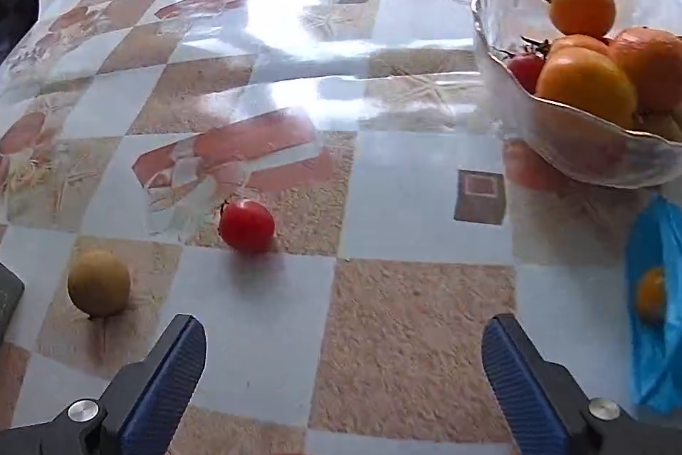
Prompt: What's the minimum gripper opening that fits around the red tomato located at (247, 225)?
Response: 0.022 m

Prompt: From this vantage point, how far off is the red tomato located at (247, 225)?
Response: 0.161 m

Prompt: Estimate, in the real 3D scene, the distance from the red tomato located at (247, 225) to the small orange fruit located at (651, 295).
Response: 0.149 m

